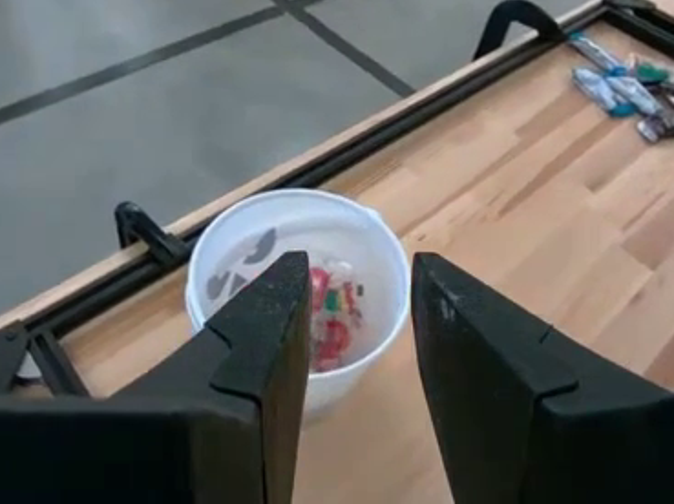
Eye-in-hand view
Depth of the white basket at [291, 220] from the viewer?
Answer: Approximately 0.454 m.
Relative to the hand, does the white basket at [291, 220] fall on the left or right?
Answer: left
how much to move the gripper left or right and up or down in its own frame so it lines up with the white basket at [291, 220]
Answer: Left by 0.027 m, down by 0.129 m.
